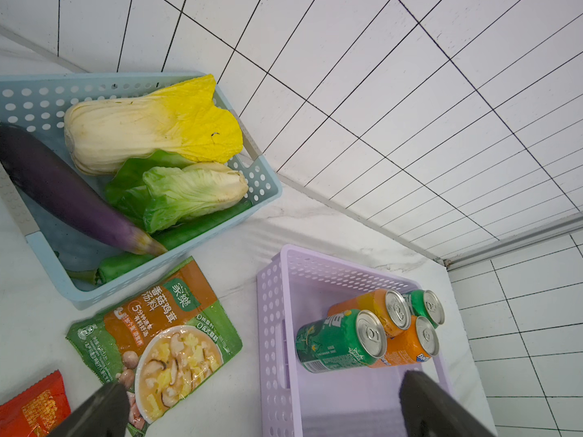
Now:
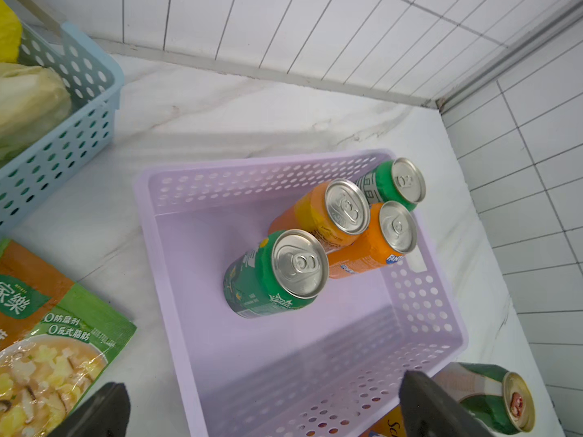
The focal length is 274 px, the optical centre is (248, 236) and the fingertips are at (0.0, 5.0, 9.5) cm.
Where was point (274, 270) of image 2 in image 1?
[357, 331]
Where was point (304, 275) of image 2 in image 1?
[372, 342]
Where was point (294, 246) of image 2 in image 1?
[367, 321]
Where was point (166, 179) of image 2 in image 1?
[291, 255]
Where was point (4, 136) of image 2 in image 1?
[224, 203]
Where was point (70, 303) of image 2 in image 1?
[210, 312]
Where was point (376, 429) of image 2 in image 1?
out of view
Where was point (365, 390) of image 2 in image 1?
out of view
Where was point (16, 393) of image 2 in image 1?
[169, 360]
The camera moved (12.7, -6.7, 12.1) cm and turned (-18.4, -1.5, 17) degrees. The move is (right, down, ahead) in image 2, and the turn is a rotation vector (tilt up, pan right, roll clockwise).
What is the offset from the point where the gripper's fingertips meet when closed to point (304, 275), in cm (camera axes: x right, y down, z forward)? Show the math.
In image 1: (372, 342)
Lens distortion: small
Without the rotation = (372, 342) rotated by (18.4, 1.5, -17) degrees = (387, 212)
Disparity in x = 387 - 304 = 83 px
Pixels from centre = 387 - 248 = 139 px
Depth = (focal length × move right - pixels from centre × move ahead) / disparity = (274 × 12.7 - 139 × 12.1) / 83 = (3479.8 - 1681.9) / 83 = 1797.9 / 83 = 21.7 cm
Right of the camera ≈ 4.4 cm
Down from the camera ≈ 2.9 cm
Offset = (right, down, depth) - fingertips = (4.4, 2.9, 21.7) - (0.0, 5.0, 9.5) = (4.4, -2.1, 12.2) cm
Between the fingers? no
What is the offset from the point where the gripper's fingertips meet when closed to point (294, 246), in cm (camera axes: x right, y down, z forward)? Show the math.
In image 1: (367, 321)
Lens distortion: small
Without the rotation = (367, 321) rotated by (18.4, 1.5, -17) degrees = (379, 194)
Disparity in x = 379 - 294 = 85 px
Pixels from centre = 379 - 248 = 131 px
Depth = (focal length × move right - pixels from centre × move ahead) / disparity = (274 × 12.7 - 131 × 12.1) / 85 = (3479.8 - 1585.1) / 85 = 1894.7 / 85 = 22.3 cm
Right of the camera = (x - centre x) × depth / focal length = (294 - 248) × 22.3 / 274 = 3.7 cm
Down from the camera = (y - centre y) × depth / focal length = (246 - 236) × 22.3 / 274 = 0.8 cm
Offset = (right, down, depth) - fingertips = (3.7, 0.8, 22.3) - (0.0, 5.0, 9.5) = (3.7, -4.2, 12.8) cm
Between the fingers? no
